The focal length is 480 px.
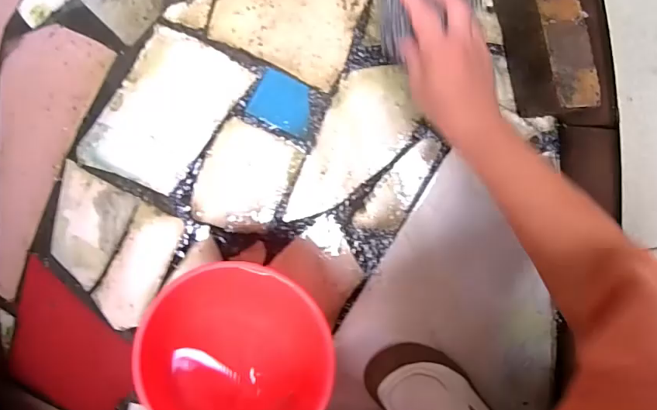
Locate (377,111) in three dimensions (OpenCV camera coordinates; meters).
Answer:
(0.053, -0.106, 0.524)

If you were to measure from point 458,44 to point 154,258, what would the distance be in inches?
16.20

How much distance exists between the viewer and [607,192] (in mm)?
422

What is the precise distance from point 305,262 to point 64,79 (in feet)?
1.255

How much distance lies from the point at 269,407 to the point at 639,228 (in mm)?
422

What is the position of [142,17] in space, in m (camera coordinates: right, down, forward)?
(-0.222, -0.235, 0.519)

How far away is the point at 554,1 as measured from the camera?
0.399 m

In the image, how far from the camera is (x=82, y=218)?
54.8 cm

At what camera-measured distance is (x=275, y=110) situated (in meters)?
0.526

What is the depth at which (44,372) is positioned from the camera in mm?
580

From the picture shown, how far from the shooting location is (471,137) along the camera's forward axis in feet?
1.235

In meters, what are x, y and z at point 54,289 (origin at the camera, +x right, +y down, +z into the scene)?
(-0.371, 0.099, 0.562)

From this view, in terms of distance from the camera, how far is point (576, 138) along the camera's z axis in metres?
0.477

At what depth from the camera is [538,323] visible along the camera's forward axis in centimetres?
54.0

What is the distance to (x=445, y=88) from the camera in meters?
0.382
